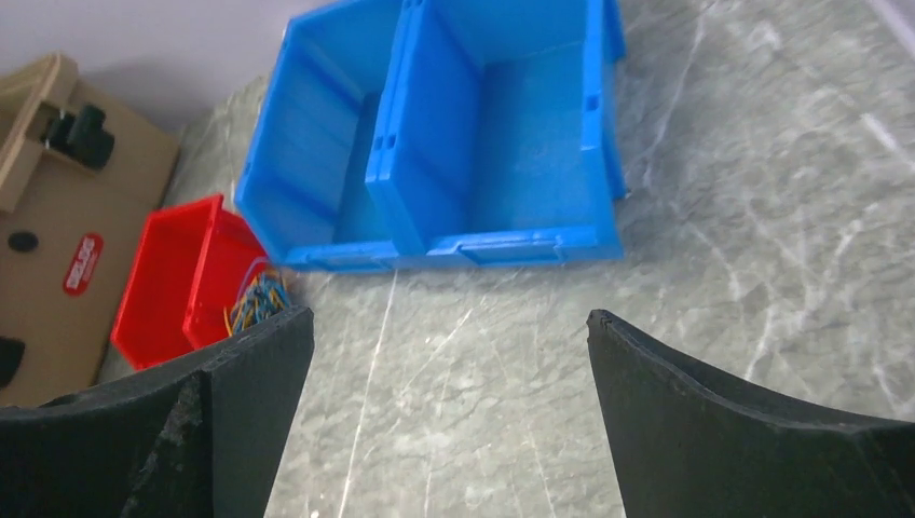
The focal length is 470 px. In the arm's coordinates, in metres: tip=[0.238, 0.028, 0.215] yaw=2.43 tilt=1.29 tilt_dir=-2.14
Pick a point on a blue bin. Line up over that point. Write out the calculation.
Blue bin: pixel (493, 180)
Spot straight below the gripper: (594, 387)
Gap right in the image ≈ -0.069 m
Gap up in the image ≈ 0.181 m
Image right, in the arm's axes = (cos(yaw), sin(yaw)) = (cos(2.43), sin(2.43)) = (-0.757, 0.653)
Image up, in the arm's axes = (-sin(yaw), cos(yaw)) = (-0.653, -0.757)
Move = gap right × image right + gap up × image up = -0.069 × (-0.757, 0.653) + 0.181 × (-0.653, -0.757) = (-0.066, -0.182) m
New position = tip + move = (0.238, 0.028) + (-0.066, -0.182) = (0.172, -0.154) m
Distance to move = √((-0.066)² + (-0.182)²) = 0.194 m
Already lined up (within 0.02 m)? 0.194 ≥ 0.02, so no
